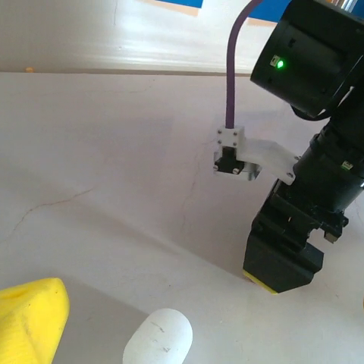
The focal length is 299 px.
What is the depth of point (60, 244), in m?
0.28
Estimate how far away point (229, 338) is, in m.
0.26
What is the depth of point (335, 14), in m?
0.18
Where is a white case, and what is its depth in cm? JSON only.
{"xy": [159, 339], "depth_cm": 21.5}
